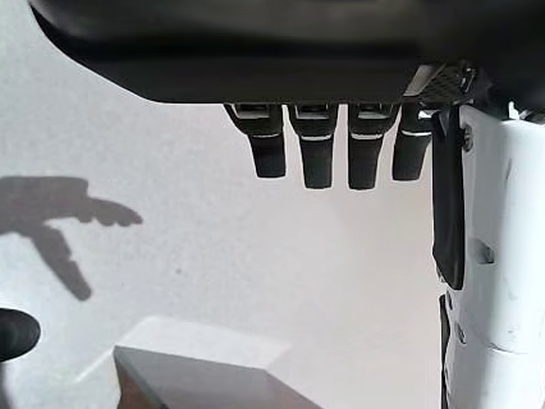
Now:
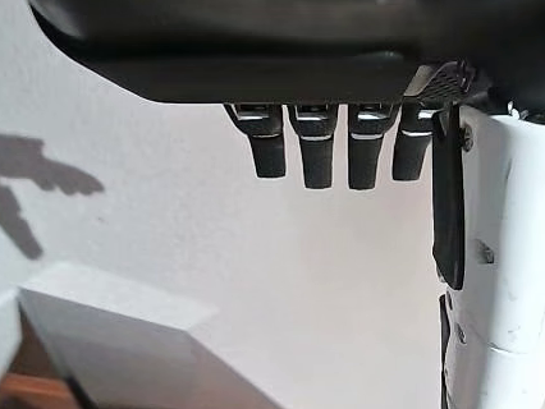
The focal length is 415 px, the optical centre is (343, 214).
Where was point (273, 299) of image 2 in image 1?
[342, 329]
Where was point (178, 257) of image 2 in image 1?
[251, 298]
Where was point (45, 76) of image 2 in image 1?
[117, 143]
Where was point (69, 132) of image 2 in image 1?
[143, 192]
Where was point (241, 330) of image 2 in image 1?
[316, 363]
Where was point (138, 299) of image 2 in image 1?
[220, 344]
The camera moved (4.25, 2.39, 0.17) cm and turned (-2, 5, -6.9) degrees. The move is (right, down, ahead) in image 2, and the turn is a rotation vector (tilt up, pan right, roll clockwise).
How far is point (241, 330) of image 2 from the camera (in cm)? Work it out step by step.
In image 1: (316, 363)
Lens distortion: small
Without the rotation = (316, 363) rotated by (2, -5, 6.9) degrees = (263, 342)
Disparity in x = 263 - 241 = 22 px
Pixels from centre = 263 - 343 = -80 px
Depth = (focal length × move right - pixels from centre × move ahead) / disparity = (415 × 4.25 - (-80) × 0.17) / 22 = (1763.75 - (-13.6)) / 22 = 1777.35 / 22 = 80.8 cm
